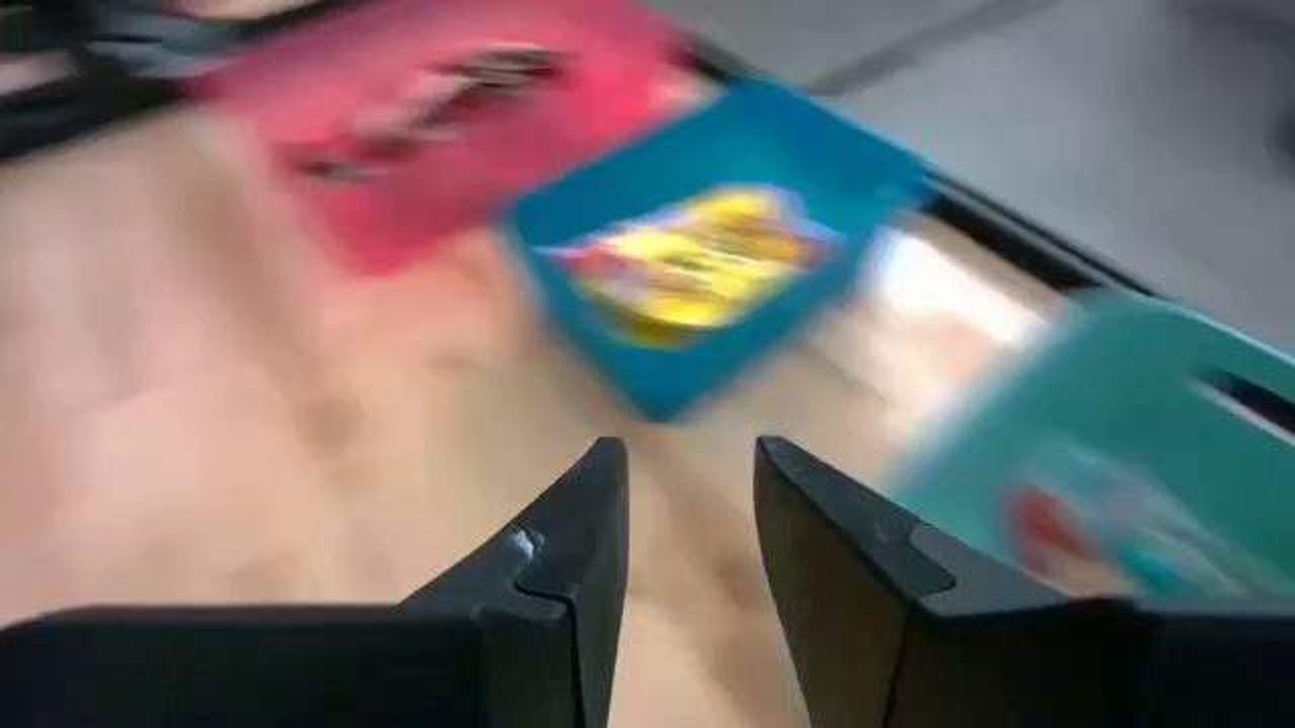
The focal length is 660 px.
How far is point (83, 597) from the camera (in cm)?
26.8
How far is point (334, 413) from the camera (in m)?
0.321
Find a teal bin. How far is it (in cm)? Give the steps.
Position in the image: (1107, 421)
Edge pixels: (1092, 544), (1134, 298)
Size in the image = √((1134 − 1092)² + (544 − 298)²) = 250 px
Real size ≈ 9.7 cm
Distance from the camera = focal length × real size / size in the image = 660 × 9.7 / 250 = 25.6 cm
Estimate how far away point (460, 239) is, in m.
0.398
